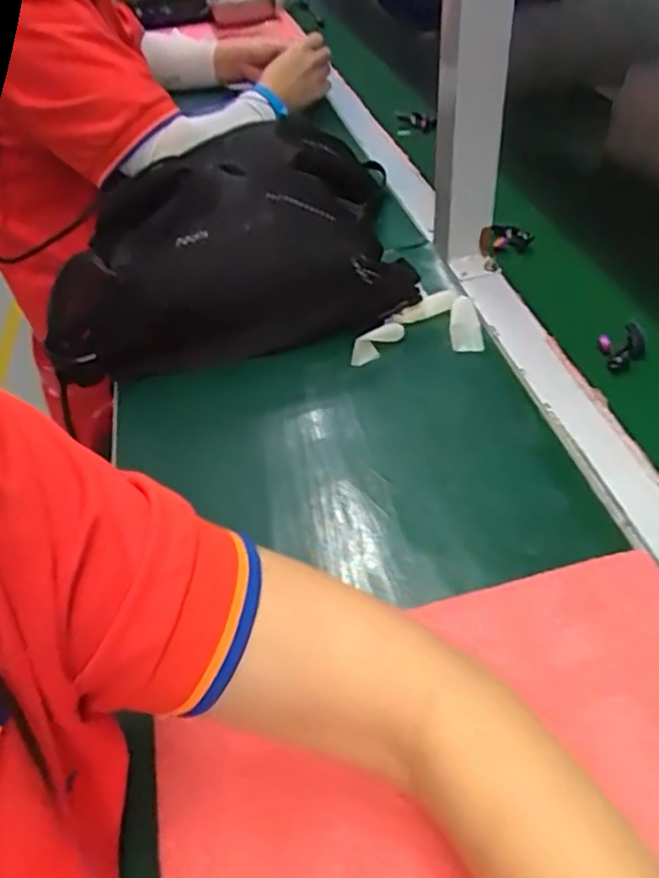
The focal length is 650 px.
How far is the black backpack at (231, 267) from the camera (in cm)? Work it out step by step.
Edge pixels: (46, 347), (411, 267)
Physical size ≈ 33.1 cm
Size in the image = √((411 - 46)² + (347 - 267)²) = 374 px
Distance from the camera = focal length × physical size / size in the image = 650 × 33.1 / 374 = 57.5 cm
